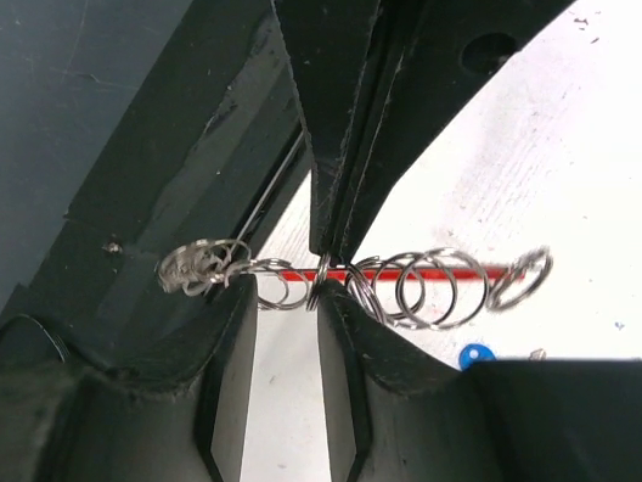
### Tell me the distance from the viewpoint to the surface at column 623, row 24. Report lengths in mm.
319 millimeters.

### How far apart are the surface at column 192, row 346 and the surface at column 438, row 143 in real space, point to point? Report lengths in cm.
27.9 centimeters.

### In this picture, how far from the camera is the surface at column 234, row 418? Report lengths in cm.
10.2 centimeters.

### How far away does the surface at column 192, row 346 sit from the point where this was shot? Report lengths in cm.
8.7 centimeters.

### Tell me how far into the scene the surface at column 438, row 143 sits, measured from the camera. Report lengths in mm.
331 millimeters.

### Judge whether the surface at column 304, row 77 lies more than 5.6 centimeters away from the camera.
Yes.

